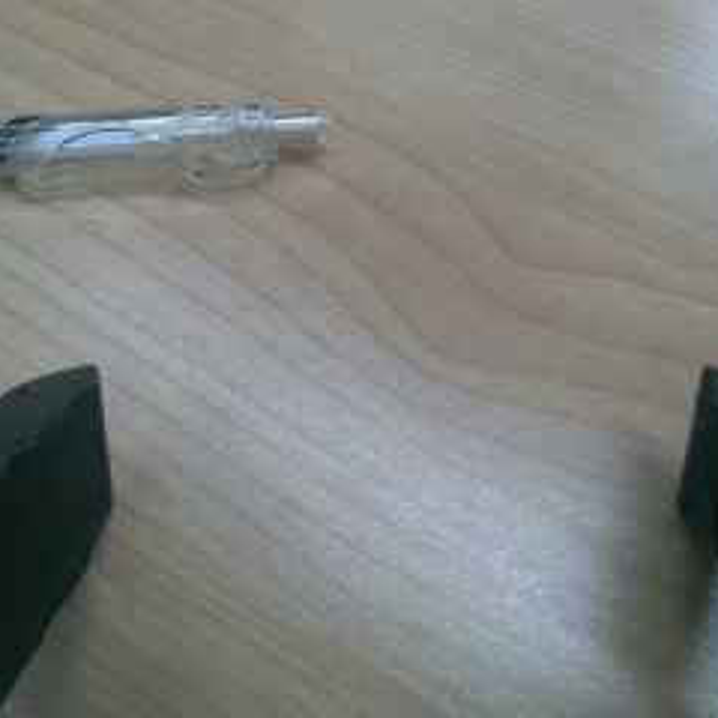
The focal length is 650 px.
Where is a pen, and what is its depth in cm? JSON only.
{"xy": [207, 145], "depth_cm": 12.5}
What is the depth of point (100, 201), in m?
0.129
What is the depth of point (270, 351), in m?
0.113
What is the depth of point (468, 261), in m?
0.122
